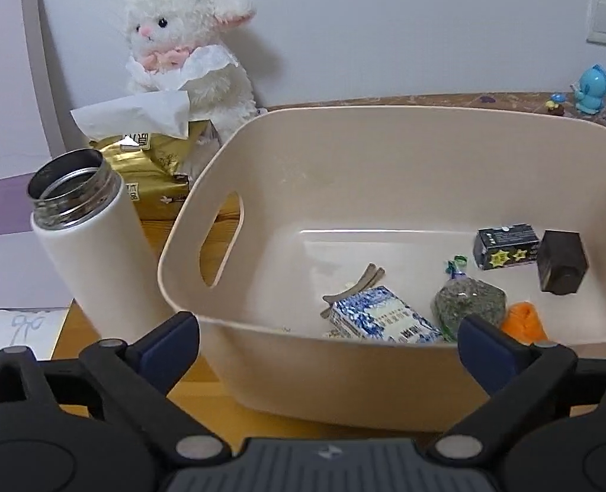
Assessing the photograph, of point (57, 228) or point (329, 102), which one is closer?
point (57, 228)

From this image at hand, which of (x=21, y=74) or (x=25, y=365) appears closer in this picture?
(x=25, y=365)

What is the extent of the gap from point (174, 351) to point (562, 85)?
2.177ft

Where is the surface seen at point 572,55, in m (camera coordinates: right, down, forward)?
(0.397, -0.276, 0.520)

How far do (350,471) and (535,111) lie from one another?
58.9 cm

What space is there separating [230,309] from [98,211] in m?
0.11

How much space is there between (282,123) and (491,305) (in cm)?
19.8

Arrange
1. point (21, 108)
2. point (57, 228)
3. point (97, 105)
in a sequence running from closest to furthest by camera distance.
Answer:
point (57, 228) → point (97, 105) → point (21, 108)

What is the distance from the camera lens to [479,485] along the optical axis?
52 millimetres

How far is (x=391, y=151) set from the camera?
0.32 metres

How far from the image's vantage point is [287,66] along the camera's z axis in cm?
54.5

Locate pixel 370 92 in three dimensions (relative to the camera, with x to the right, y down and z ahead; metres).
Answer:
(0.091, -0.209, 0.571)

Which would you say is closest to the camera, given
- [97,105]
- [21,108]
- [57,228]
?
[57,228]

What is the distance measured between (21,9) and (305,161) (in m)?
0.42

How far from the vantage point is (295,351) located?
0.18 meters

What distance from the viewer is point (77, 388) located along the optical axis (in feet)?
0.29

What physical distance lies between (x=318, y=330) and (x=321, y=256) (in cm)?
7.2

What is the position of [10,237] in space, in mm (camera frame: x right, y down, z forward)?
(-452, -3, 574)

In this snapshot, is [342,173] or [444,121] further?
[342,173]

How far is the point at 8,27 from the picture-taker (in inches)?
16.37

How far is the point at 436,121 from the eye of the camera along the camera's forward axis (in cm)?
30.2

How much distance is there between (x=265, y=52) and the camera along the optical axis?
530 millimetres

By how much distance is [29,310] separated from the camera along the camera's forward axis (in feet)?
2.17
